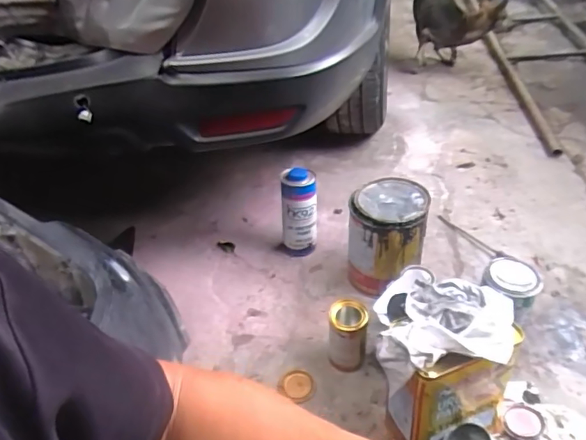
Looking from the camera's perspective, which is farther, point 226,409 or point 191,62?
point 191,62

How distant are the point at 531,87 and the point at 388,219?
1.188 metres

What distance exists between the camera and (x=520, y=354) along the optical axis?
3.008 ft

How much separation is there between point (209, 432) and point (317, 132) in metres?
1.290

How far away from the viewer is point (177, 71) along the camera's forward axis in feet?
2.752

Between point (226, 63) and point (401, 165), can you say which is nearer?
point (226, 63)

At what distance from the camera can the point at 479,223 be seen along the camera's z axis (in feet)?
4.019

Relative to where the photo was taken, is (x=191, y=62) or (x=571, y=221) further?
(x=571, y=221)

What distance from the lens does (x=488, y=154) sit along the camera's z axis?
145.0 cm

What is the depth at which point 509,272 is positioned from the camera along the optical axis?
900 mm

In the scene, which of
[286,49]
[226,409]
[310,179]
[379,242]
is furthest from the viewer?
[310,179]

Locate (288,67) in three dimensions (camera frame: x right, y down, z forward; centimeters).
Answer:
(-0.7, -26.8, 84.2)

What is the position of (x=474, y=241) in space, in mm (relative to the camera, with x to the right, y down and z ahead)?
(445, 52, 1176)

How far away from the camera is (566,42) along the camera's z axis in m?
2.085

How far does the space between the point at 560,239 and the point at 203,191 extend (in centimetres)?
95.0

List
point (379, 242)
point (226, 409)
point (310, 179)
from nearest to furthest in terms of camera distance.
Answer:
point (226, 409), point (379, 242), point (310, 179)

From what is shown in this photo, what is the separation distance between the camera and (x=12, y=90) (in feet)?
2.915

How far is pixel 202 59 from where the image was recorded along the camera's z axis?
823 mm

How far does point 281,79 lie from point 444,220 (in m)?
0.622

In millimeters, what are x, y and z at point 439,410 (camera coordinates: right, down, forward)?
(206, 267, 677)

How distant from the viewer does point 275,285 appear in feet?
3.637

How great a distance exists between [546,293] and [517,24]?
5.583 ft

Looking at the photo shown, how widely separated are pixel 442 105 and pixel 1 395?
66.62 inches
